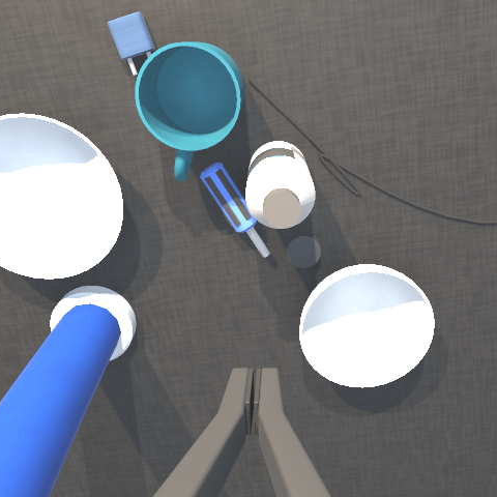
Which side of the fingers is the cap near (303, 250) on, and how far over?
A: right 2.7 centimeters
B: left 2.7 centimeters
A

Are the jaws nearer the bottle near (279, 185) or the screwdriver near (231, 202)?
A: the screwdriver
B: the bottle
B

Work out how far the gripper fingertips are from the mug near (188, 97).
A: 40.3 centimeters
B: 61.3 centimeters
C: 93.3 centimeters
A

